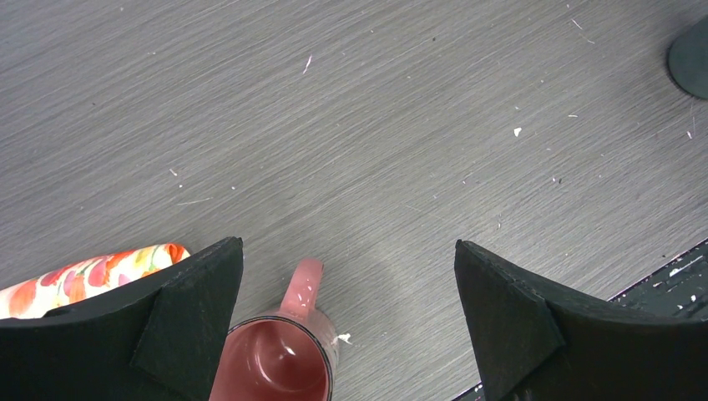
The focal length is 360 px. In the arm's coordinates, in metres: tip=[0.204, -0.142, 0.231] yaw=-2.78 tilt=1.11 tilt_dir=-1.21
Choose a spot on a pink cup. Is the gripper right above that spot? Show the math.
Pink cup: at (281, 347)
Going straight down, the gripper lands at: (351, 272)
Gap right in the picture ≈ -0.065 m
Gap up in the picture ≈ -0.070 m
Picture right, in the arm's axes = (cos(yaw), sin(yaw)) = (cos(-2.78), sin(-2.78)) = (-0.935, -0.354)
Picture up, in the arm's axes = (-sin(yaw), cos(yaw)) = (0.354, -0.935)
Move = gap right × picture right + gap up × picture up = -0.065 × (-0.935, -0.354) + (-0.070) × (0.354, -0.935) = (0.036, 0.088) m
Goal = tip + move = (0.204, -0.142) + (0.036, 0.088) = (0.240, -0.054) m
Distance to move = √(0.036² + 0.088²) = 0.095 m
Lined up (within 0.02 m)? 0.095 ≥ 0.02, so no
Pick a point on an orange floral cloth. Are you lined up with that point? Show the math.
Orange floral cloth: at (89, 277)
Going straight down, the gripper lands at: (351, 272)
Gap right in the picture ≈ -0.230 m
Gap up in the picture ≈ -0.007 m
Picture right, in the arm's axes = (cos(yaw), sin(yaw)) = (cos(-2.78), sin(-2.78)) = (-0.935, -0.354)
Picture up, in the arm's axes = (-sin(yaw), cos(yaw)) = (0.354, -0.935)
Move = gap right × picture right + gap up × picture up = -0.230 × (-0.935, -0.354) + (-0.007) × (0.354, -0.935) = (0.213, 0.088) m
Goal = tip + move = (0.204, -0.142) + (0.213, 0.088) = (0.417, -0.054) m
Distance to move = √(0.213² + 0.088²) = 0.230 m
Lined up (within 0.02 m)? 0.230 ≥ 0.02, so no
